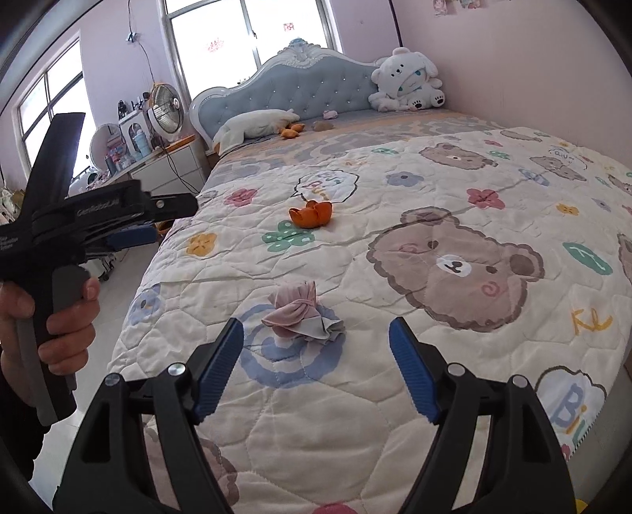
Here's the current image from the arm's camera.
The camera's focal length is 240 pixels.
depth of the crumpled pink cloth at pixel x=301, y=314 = 221mm.
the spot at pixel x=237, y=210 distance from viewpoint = 486mm.
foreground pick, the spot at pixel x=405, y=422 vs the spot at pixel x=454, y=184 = The spot at pixel x=405, y=422.
